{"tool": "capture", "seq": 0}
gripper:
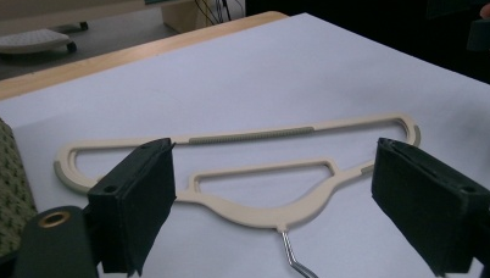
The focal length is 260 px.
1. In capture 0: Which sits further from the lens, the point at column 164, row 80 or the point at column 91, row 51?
Between the point at column 91, row 51 and the point at column 164, row 80, the greater distance from the camera belongs to the point at column 91, row 51.
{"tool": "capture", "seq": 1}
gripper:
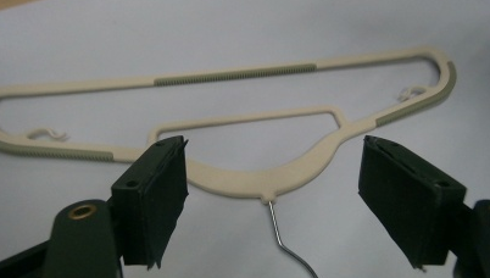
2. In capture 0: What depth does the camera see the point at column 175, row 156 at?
Looking through the camera, the point at column 175, row 156 is about 28.8 centimetres away.
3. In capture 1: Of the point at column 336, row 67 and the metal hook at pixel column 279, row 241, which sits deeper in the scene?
From the camera's viewpoint, the farther of the point at column 336, row 67 and the metal hook at pixel column 279, row 241 is the point at column 336, row 67.
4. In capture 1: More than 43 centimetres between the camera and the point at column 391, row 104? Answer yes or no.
No.
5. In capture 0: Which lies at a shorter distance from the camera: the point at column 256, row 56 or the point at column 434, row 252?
Comparing how far the point at column 256, row 56 and the point at column 434, row 252 are from the camera, the nearer is the point at column 434, row 252.
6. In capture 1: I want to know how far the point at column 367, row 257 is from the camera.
The camera depth at the point at column 367, row 257 is 15.2 centimetres.
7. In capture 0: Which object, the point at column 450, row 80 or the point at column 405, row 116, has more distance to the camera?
Between the point at column 450, row 80 and the point at column 405, row 116, the one lying at greater depth is the point at column 450, row 80.
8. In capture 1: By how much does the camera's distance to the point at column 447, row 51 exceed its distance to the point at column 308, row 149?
The additional distance from the camera to the point at column 447, row 51, beyond the point at column 308, row 149, is 8.3 centimetres.
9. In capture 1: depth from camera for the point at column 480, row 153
The point at column 480, row 153 appears at a camera distance of 20.1 centimetres.
